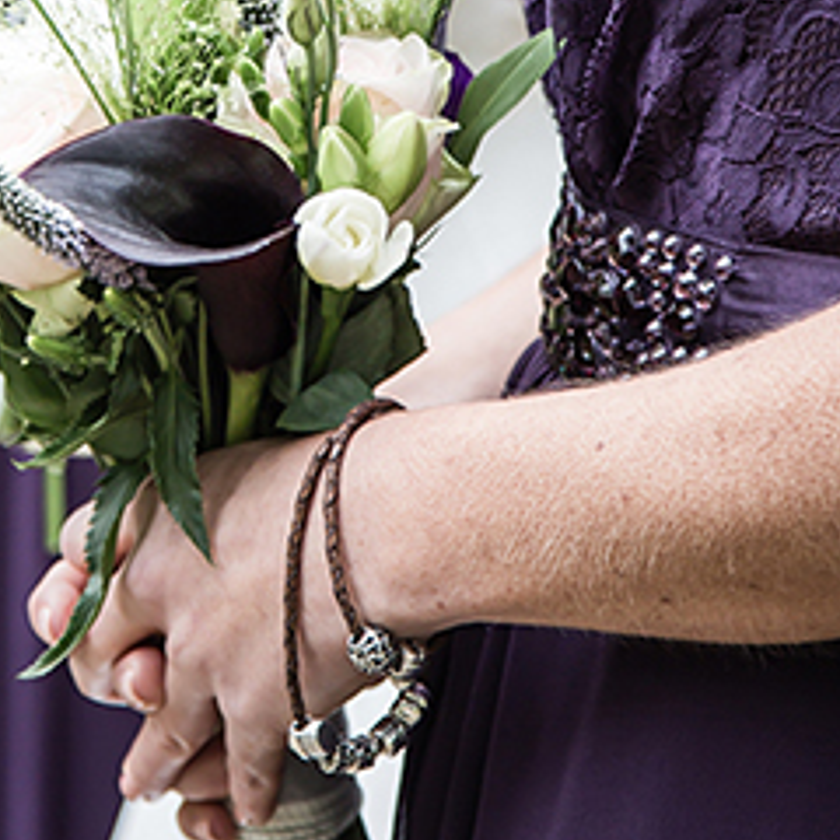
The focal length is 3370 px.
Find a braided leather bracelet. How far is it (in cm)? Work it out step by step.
Location: (358, 631)
Edges: (330, 432), (358, 768)
Span in pixels = sqrt((358 - 330)^2 + (768 - 432)^2) = 337 px
Real span: about 7.1 cm
Depth = focal length * real span / span in pixels = 3370 * 7.1 / 337 = 71.0 cm
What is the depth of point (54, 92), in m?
0.70
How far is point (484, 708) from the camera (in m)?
0.74
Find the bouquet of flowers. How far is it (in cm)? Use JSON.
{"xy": [155, 218], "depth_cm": 67.6}
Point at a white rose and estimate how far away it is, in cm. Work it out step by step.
Location: (15, 145)
Edges: (1, 281), (5, 68)
Span in pixels = sqrt((5 - 1)^2 + (281 - 68)^2) = 213 px
Real span: about 4.4 cm
Depth = focal length * real span / span in pixels = 3370 * 4.4 / 213 = 69.6 cm
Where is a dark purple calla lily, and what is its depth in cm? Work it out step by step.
Location: (190, 218)
Edges: (89, 134), (285, 316)
Span in pixels = sqrt((285 - 89)^2 + (316 - 134)^2) = 267 px
Real span: about 5.4 cm
Depth = focal length * real span / span in pixels = 3370 * 5.4 / 267 = 68.2 cm
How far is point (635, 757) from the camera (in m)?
0.69
